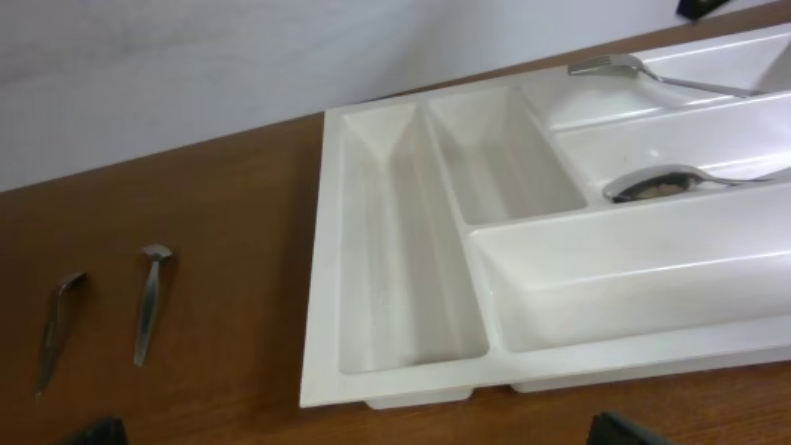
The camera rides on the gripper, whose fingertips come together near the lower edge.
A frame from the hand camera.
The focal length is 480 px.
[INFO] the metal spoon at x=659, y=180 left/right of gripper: Right
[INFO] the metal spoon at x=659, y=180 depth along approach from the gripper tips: 28 centimetres
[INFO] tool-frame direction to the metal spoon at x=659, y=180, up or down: Down
